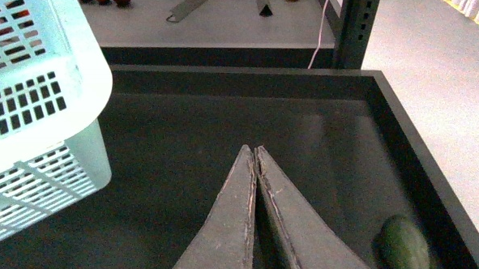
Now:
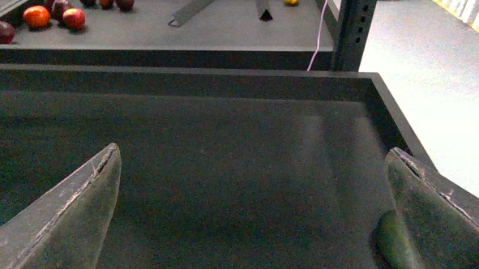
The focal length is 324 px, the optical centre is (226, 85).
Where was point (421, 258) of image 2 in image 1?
on the gripper
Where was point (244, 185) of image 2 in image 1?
hidden
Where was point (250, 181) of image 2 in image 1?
hidden
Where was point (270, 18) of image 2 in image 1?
[270, 13]
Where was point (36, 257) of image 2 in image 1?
on the gripper
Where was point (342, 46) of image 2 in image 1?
[344, 43]
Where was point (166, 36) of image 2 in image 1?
[165, 33]
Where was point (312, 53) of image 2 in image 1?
[313, 50]
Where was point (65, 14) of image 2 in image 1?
hidden
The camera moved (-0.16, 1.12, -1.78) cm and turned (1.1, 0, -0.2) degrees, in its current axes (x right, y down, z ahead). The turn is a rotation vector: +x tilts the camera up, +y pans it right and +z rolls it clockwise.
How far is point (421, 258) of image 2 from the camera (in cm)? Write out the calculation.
Same point in image 1: it moves with the camera, so can't triangulate
Depth by eye ≈ 8.5 cm
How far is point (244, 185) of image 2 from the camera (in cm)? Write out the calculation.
Same point in image 1: hidden, so can't triangulate
Depth by eye ≈ 57.5 cm
